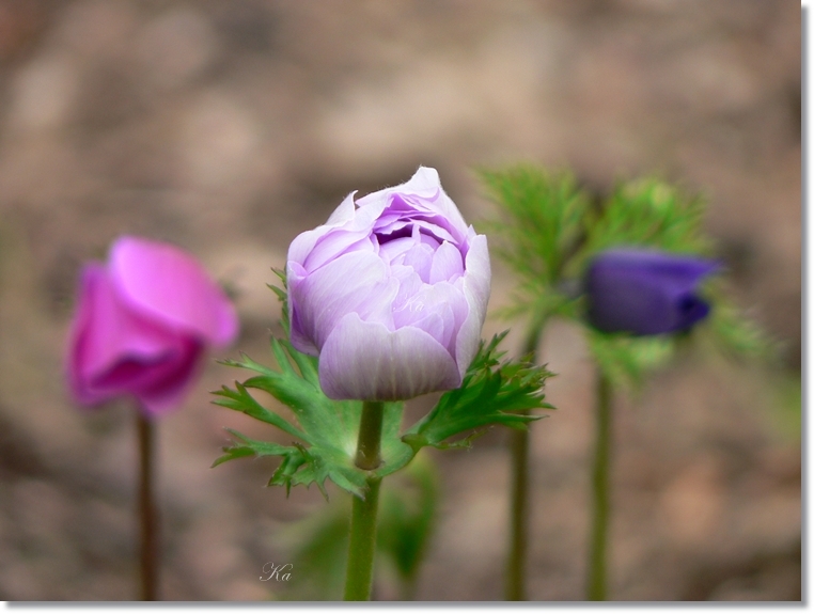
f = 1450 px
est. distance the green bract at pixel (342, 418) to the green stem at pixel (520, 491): 94 millimetres.
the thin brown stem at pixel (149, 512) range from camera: 365 millimetres.
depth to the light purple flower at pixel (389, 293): 243 millimetres.
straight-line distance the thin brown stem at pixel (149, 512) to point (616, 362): 124 millimetres.
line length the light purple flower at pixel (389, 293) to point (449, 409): 30 millimetres.
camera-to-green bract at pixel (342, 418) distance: 274 millimetres.
